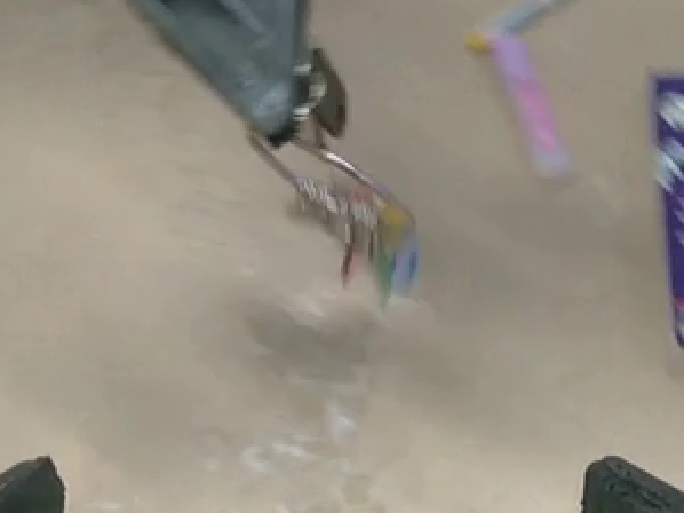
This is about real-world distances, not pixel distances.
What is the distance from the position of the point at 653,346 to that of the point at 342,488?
20.8 cm

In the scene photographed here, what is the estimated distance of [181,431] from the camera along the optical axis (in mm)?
541

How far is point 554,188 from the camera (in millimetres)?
605

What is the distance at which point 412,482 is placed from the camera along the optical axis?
1.696ft

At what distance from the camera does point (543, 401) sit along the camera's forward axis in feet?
1.76

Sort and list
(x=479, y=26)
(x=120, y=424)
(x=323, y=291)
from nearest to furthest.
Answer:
(x=120, y=424)
(x=323, y=291)
(x=479, y=26)

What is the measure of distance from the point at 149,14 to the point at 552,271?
33.9 centimetres

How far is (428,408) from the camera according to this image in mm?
538

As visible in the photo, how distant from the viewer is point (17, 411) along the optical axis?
553 millimetres

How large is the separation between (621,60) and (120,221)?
36.3 centimetres

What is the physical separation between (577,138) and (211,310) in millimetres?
270

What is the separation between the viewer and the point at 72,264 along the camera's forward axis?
60.0 cm

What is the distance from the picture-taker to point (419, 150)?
0.63 meters

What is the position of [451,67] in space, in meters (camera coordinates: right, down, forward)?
(0.077, -0.130, 0.658)

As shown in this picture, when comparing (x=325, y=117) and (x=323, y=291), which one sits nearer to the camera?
(x=325, y=117)

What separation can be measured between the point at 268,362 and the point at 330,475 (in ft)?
0.27

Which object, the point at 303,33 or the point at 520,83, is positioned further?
the point at 520,83

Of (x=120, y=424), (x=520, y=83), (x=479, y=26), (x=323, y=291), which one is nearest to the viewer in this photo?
(x=120, y=424)

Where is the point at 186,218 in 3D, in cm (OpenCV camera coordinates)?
(-10.5, -2.4, 61.2)

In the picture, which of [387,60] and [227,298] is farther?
[387,60]

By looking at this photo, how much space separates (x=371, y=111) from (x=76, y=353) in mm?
261

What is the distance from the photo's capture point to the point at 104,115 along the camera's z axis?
65.7 centimetres

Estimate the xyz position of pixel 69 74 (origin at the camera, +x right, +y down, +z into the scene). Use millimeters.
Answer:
(-200, -132, 677)
